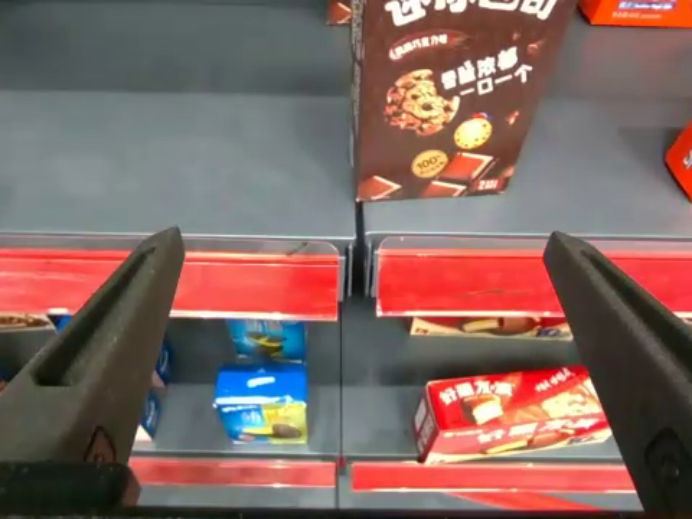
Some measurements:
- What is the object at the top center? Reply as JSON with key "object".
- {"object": "brown cookie box"}
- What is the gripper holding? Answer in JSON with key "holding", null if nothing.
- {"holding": null}
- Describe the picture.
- A gripper's two dark fingers face gray store shelves with red edge strips, holding a few boxes of snacks, including a brown cookie box, blue packages and red boxes.
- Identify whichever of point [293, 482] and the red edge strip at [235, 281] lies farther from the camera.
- Point [293, 482]
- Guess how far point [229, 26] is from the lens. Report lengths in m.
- Approx. 0.420 m
